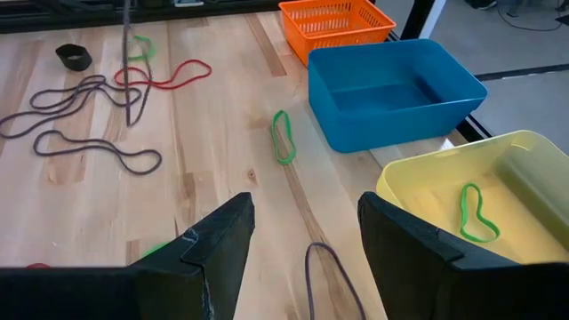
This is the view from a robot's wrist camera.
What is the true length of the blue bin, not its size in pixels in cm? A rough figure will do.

20

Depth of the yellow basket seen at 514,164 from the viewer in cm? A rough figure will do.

31

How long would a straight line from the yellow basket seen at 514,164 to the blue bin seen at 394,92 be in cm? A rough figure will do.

17

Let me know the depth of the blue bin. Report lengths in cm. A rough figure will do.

41

